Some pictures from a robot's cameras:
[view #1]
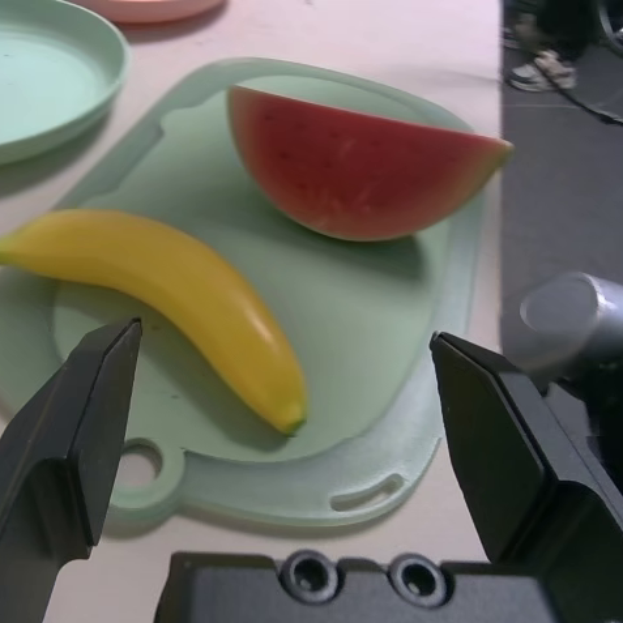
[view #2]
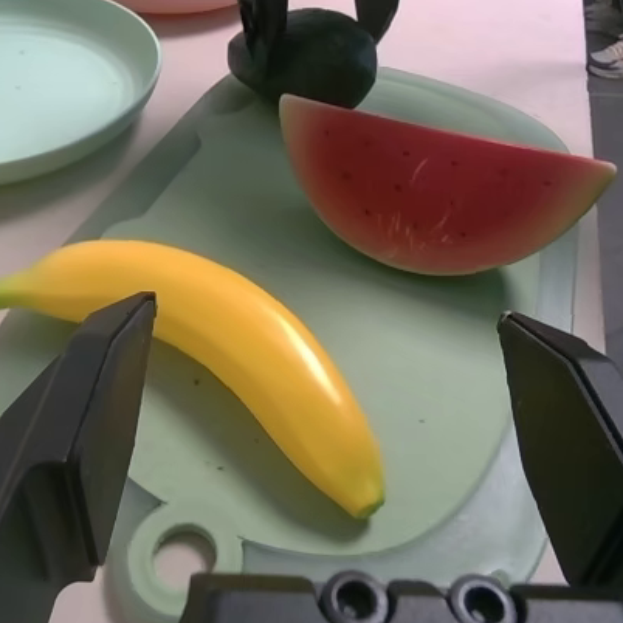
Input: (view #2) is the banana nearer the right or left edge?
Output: left
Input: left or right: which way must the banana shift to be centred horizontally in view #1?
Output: right
